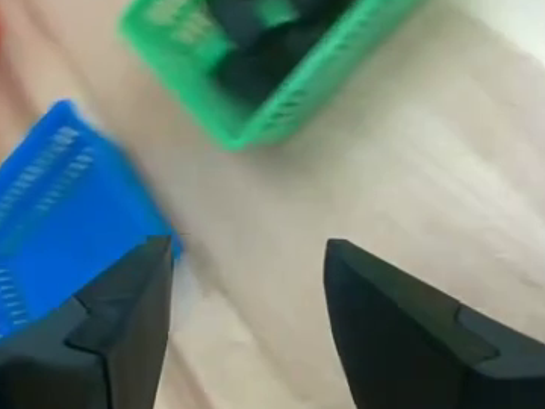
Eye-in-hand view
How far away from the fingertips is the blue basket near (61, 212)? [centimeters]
About 26.0 centimeters straight-line.
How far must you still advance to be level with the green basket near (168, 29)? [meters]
Something like 0.205 meters.
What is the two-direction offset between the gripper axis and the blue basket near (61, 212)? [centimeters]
The in-plane displacement from the gripper axis to the blue basket near (61, 212) amounts to 11.3 centimeters to the left and 9.2 centimeters down.
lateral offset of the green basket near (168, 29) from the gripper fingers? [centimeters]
For the green basket near (168, 29): 3.3 centimeters to the left.
